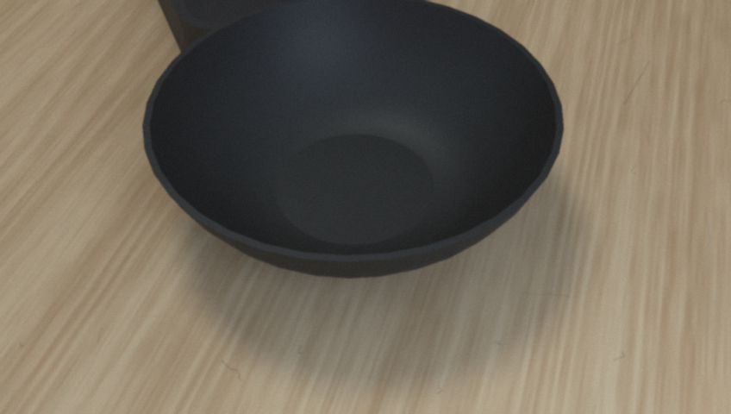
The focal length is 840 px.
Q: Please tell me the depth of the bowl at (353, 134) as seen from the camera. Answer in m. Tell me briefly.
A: Close to 0.413 meters.
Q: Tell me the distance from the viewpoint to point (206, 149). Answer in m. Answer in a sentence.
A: I'd say 0.379 meters.
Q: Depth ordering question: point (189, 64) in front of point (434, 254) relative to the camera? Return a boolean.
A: False
